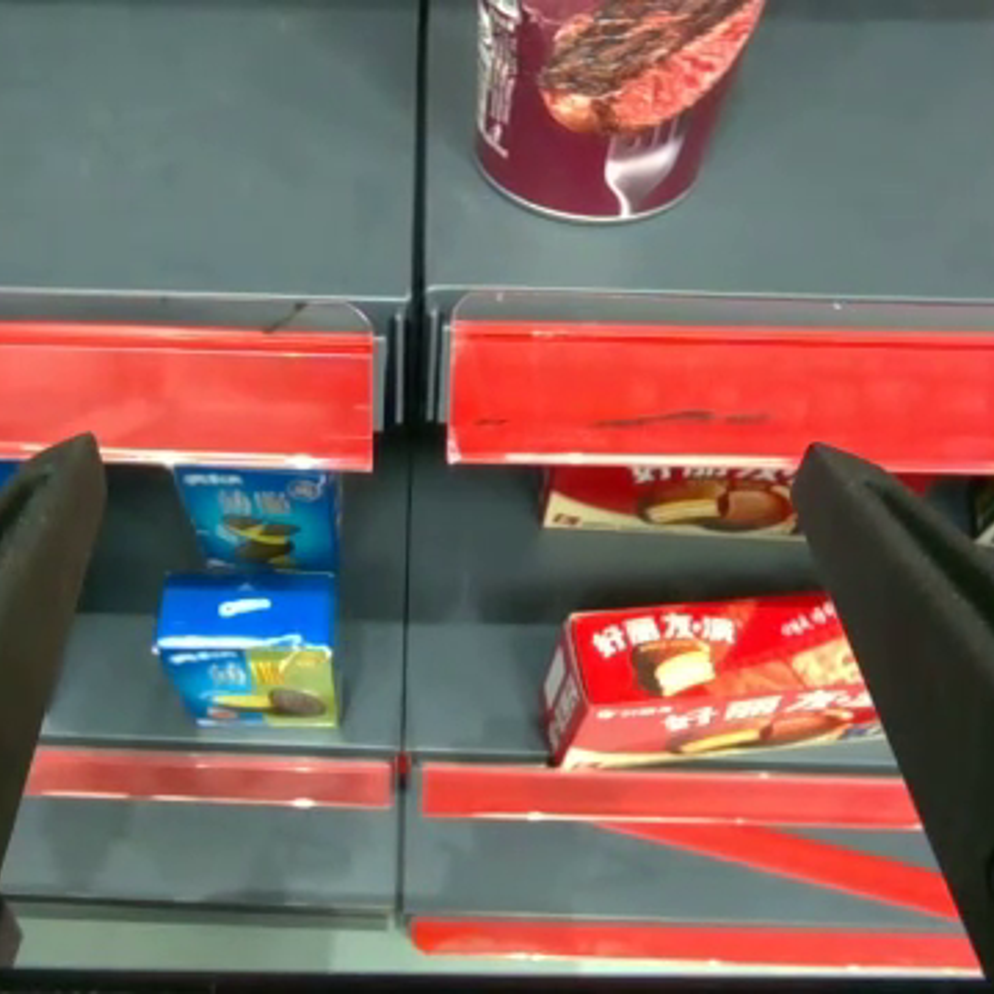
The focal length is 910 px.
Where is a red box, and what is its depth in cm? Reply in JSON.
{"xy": [680, 680], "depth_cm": 49.5}
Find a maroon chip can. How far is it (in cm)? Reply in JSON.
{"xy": [606, 70], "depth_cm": 22.0}
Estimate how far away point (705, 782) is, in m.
0.581
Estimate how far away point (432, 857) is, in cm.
86.1
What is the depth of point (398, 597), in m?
0.635
